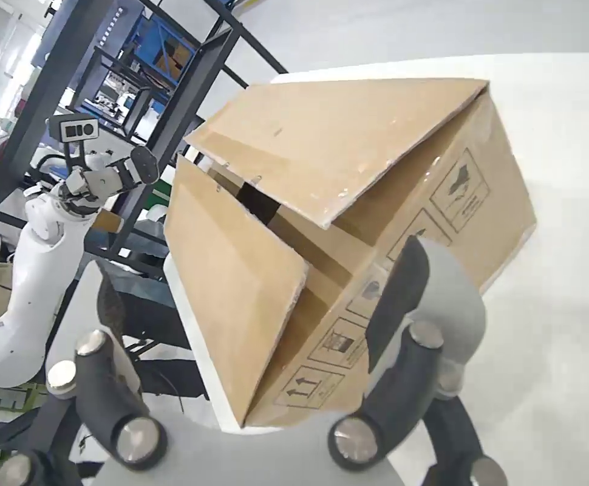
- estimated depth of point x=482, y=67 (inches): 13
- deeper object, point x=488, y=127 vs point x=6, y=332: point x=6, y=332
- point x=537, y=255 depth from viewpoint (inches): 10
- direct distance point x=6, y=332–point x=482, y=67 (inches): 33
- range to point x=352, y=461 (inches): 2
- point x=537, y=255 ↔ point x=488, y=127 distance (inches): 6
